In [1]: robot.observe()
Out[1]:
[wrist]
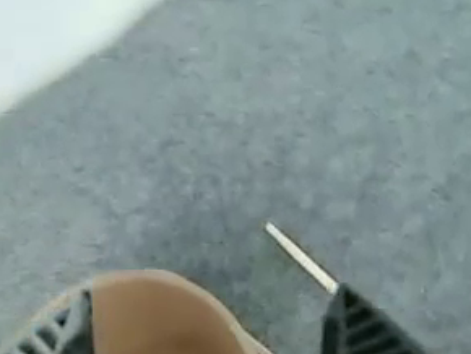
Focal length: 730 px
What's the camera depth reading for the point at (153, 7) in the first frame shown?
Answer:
Approx. 51.1cm
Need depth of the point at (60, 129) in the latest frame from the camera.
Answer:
Approx. 46.3cm
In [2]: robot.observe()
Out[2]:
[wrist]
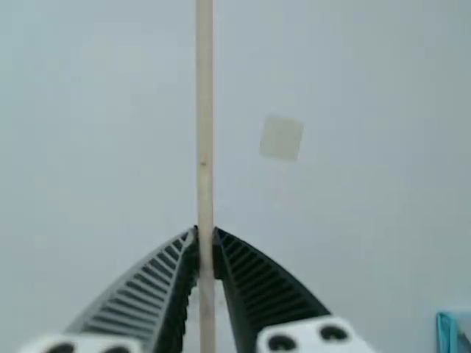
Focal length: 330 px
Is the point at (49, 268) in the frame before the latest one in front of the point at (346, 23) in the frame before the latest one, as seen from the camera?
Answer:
Yep
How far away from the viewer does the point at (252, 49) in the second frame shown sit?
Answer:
Approx. 36.1cm
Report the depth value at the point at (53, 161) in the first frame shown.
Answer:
Approx. 45.1cm
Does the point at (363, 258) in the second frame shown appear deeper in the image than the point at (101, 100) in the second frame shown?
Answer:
Yep
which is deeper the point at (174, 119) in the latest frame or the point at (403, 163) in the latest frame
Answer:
The point at (403, 163) in the latest frame
